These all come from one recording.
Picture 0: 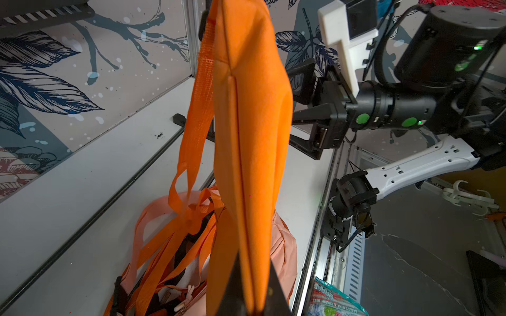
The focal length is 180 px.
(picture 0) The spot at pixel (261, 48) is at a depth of 7.1 centimetres.
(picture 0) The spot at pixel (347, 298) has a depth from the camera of 39.1 centimetres.
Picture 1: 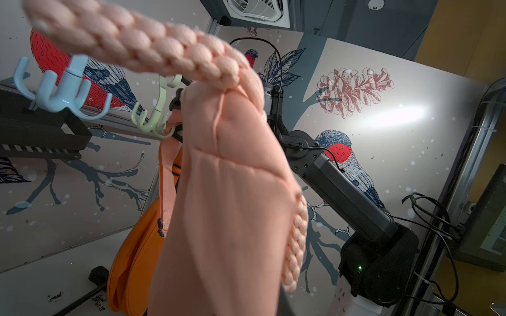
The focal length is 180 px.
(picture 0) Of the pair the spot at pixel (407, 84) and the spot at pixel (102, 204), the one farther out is the spot at pixel (102, 204).
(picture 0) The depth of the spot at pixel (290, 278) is 35.5 centimetres.
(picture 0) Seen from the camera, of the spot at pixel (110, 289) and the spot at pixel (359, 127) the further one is the spot at pixel (110, 289).
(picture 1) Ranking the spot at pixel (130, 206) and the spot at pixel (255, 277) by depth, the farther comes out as the spot at pixel (130, 206).
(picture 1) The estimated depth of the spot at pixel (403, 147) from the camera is 57.8 centimetres.
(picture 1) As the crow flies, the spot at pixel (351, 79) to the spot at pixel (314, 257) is 59.8 centimetres.
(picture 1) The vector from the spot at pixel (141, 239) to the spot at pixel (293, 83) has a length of 63.4 centimetres.
